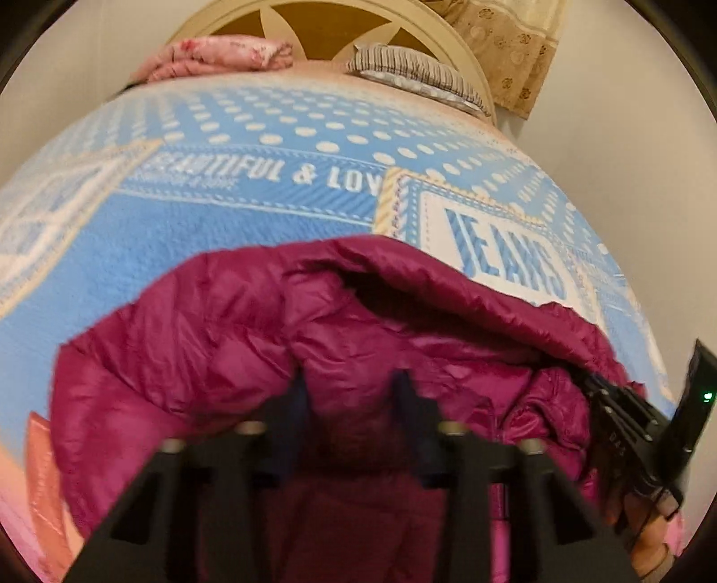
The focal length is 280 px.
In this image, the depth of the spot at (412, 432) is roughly 8.1 cm.
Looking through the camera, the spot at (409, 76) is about 77.9 cm away.
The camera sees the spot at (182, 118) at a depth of 29.2 cm.
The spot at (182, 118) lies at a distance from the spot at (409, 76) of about 92.3 cm.
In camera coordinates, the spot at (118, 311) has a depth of 9.8 cm.
